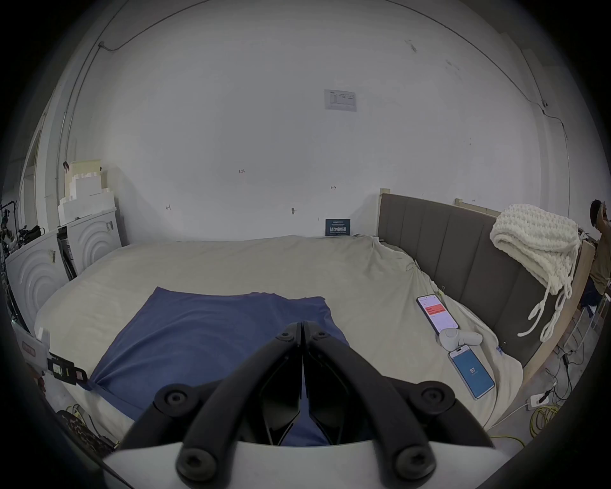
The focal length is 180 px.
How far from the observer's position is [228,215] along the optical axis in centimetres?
118.3

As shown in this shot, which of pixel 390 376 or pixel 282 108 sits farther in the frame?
pixel 282 108

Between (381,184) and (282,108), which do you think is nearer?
(282,108)

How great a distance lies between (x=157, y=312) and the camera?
1.396 ft

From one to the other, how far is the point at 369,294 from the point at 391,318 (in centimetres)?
12.5

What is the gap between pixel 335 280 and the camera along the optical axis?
25.79 inches

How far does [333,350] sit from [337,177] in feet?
3.947

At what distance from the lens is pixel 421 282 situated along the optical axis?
0.565 m

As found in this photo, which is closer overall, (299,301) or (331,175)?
(299,301)

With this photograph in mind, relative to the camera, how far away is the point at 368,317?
459 mm

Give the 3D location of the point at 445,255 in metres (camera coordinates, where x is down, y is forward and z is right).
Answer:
(0.038, 0.523, 0.499)

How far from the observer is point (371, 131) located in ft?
3.439

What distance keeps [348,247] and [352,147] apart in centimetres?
68.6

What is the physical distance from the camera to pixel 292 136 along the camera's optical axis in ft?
3.426

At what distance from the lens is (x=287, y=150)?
42.30 inches

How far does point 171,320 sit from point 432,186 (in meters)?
1.767

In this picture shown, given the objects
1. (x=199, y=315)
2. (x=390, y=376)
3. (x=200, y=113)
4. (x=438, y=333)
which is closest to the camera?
(x=390, y=376)

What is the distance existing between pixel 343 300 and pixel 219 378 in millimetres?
409

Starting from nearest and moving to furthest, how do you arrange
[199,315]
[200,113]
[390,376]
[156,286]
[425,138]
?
1. [390,376]
2. [199,315]
3. [156,286]
4. [200,113]
5. [425,138]

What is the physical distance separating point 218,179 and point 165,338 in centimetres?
105.2

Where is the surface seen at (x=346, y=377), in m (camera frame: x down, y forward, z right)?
(0.050, 0.055, 0.015)

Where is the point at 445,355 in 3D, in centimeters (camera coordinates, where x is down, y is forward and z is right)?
(26.4, 29.2, 33.5)

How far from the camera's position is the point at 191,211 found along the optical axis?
1.152m
